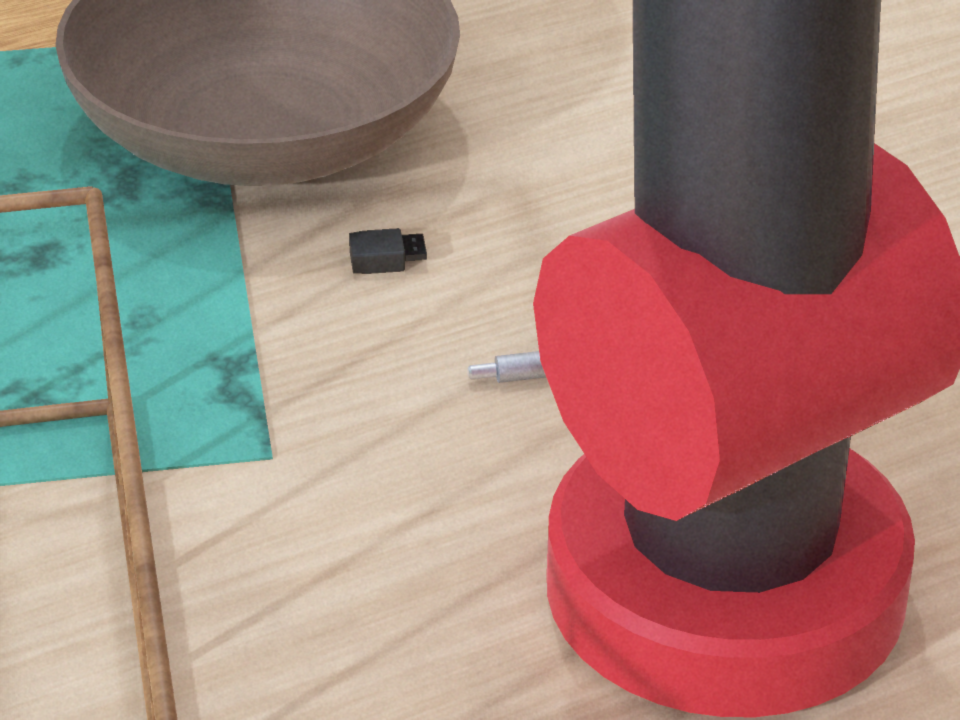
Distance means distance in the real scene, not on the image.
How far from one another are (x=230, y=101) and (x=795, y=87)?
0.436 m

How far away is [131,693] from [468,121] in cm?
35.7

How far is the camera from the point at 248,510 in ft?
3.070

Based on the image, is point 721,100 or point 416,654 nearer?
point 721,100

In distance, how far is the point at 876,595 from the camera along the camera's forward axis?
854 mm

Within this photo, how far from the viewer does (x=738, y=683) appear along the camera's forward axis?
0.844 metres

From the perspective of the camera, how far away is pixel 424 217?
1076 millimetres

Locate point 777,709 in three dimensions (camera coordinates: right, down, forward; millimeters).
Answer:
(96, 113, 854)

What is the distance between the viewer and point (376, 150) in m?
1.064

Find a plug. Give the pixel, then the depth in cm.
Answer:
(384, 250), 104.2 cm

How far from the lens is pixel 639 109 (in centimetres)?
78.1

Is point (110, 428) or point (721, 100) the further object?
point (110, 428)

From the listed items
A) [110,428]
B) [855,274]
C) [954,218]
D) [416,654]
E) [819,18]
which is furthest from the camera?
[954,218]

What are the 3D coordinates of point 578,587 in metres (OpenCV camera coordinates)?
(0.032, 0.074, 0.860)

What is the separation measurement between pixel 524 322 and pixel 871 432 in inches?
5.60

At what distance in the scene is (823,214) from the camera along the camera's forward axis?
30.43 inches

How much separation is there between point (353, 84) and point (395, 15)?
3.5cm

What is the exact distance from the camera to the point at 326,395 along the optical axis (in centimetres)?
98.6
